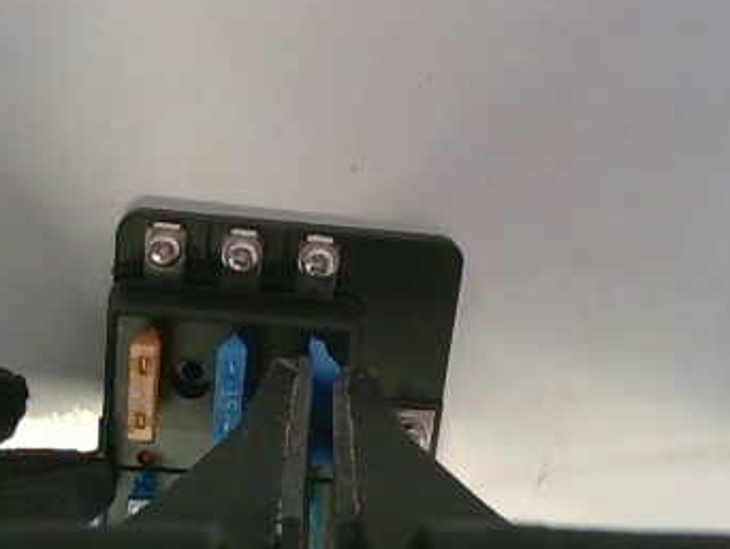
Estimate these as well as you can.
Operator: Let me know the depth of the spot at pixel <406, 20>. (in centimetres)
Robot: It's roughly 16.5cm from the lens.
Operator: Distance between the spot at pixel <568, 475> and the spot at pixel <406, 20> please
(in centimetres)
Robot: Looks like 10.8cm.
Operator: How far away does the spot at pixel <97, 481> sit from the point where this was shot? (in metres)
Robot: The camera is 0.148m from the spot at pixel <97, 481>.
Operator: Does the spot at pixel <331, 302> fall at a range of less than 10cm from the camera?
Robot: no
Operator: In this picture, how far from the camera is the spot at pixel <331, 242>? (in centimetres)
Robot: Depth: 16.9cm.
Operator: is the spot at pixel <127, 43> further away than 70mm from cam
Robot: yes
